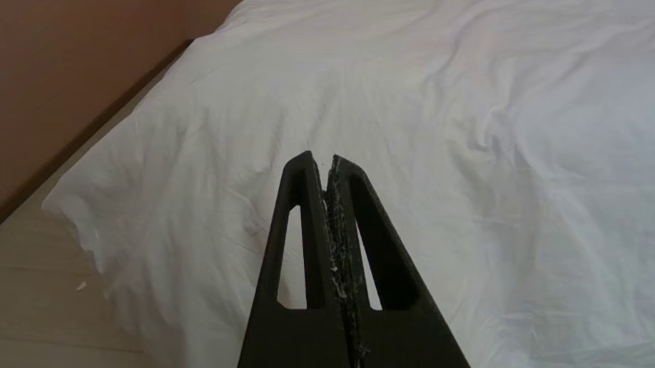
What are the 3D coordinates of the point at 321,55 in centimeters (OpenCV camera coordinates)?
(-0.8, -15.4, 55.8)

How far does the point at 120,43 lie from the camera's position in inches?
73.38

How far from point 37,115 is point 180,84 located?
1.043m

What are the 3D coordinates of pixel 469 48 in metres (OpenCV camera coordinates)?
(0.184, -0.177, 0.620)

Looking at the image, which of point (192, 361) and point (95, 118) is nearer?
point (192, 361)

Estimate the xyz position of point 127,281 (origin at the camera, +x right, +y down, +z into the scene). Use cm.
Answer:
(-26.8, 13.0, 59.5)

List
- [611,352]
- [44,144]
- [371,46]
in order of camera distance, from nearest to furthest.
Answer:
1. [611,352]
2. [371,46]
3. [44,144]

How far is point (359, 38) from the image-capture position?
621mm

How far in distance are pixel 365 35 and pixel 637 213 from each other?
0.377 metres

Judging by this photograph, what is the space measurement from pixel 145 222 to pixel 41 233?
2.642ft

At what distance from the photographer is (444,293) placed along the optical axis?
460mm

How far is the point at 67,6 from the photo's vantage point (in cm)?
146.2

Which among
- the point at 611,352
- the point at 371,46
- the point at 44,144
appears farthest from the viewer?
the point at 44,144

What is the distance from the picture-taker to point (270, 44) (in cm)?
59.7

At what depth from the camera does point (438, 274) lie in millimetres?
461

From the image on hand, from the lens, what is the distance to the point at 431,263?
46.1 cm

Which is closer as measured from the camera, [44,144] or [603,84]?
[603,84]

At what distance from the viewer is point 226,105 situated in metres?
0.522

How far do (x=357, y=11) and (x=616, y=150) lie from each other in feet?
1.464

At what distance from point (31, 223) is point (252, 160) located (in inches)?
39.86

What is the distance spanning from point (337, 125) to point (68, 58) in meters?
1.367

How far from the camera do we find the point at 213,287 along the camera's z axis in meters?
0.525
